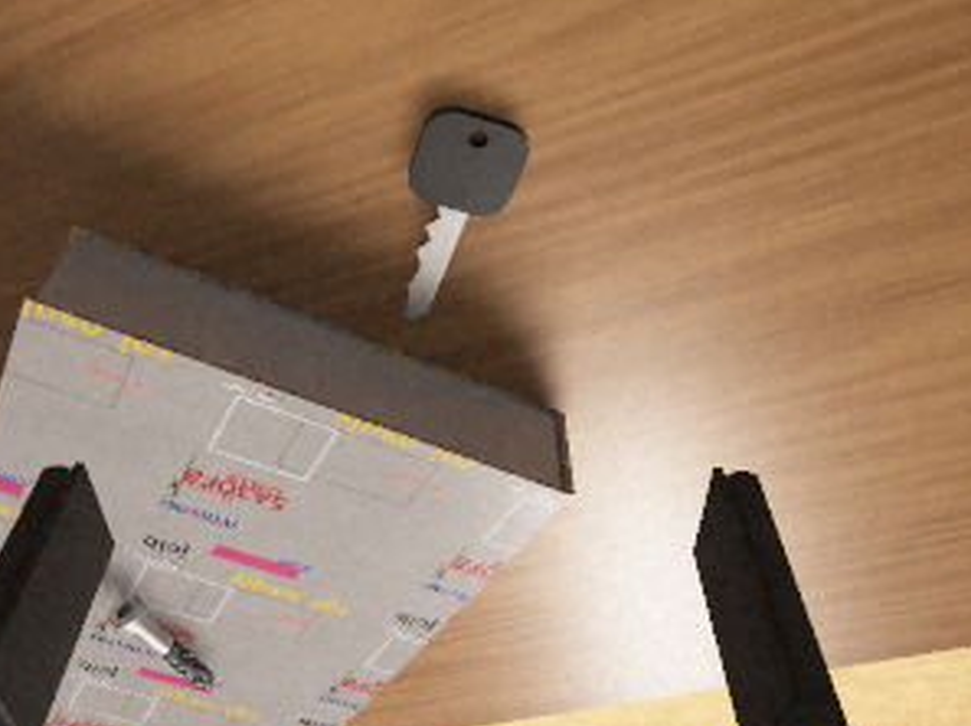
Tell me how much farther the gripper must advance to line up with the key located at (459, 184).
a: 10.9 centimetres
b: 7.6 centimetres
b
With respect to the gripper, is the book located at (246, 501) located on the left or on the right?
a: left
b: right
a
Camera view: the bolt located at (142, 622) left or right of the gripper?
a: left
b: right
a
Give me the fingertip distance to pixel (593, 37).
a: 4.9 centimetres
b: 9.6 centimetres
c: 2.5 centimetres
b
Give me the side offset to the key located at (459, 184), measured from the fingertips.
0.9 centimetres to the right.
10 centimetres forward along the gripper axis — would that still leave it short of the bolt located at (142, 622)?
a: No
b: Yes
a
